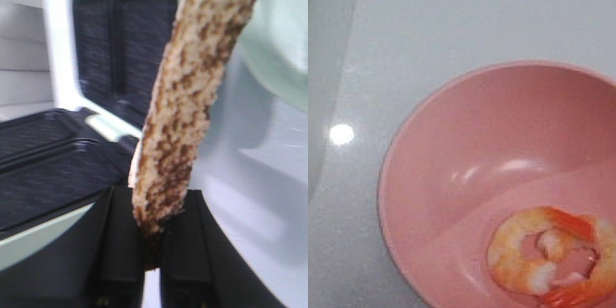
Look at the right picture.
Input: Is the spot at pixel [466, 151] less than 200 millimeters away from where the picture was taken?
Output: No.
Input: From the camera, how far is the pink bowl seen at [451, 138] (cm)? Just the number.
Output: 33.0
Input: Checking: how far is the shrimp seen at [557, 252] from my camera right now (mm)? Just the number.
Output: 320
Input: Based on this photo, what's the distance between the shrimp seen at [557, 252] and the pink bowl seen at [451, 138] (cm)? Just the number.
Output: 7.5
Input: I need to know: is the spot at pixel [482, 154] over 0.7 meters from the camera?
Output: No.
